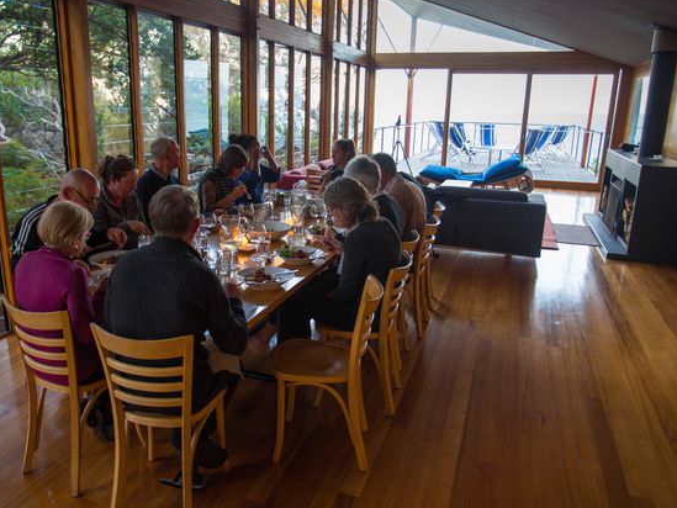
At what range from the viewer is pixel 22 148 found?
3.60 m

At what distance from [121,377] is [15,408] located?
125cm

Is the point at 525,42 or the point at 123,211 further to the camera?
the point at 525,42

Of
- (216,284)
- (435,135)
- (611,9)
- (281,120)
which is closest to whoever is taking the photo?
(216,284)

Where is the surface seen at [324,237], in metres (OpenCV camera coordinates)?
(-0.09, -0.10, 3.38)

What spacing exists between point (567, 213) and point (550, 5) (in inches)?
122

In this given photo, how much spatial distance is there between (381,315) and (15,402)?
200 centimetres

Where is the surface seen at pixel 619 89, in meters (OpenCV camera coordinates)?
(5.27, -3.10, 10.90)

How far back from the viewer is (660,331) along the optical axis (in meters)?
4.34

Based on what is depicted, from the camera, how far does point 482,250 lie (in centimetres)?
602

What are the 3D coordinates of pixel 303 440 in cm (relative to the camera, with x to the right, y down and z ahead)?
(-17, 92, 272)

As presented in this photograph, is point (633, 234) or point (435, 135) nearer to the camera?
point (633, 234)

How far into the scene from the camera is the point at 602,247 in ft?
21.6

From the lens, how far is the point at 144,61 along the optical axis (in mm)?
4831

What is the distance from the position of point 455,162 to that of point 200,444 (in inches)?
477

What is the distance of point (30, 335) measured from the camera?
2085 mm

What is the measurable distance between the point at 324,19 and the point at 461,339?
6.90m

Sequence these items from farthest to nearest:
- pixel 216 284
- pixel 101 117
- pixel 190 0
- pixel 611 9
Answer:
1. pixel 611 9
2. pixel 190 0
3. pixel 101 117
4. pixel 216 284

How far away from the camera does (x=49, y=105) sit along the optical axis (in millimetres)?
3813

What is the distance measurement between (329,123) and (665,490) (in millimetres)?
8209

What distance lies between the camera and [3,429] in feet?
8.55

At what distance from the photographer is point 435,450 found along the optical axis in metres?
2.71

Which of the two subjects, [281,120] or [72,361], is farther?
[281,120]
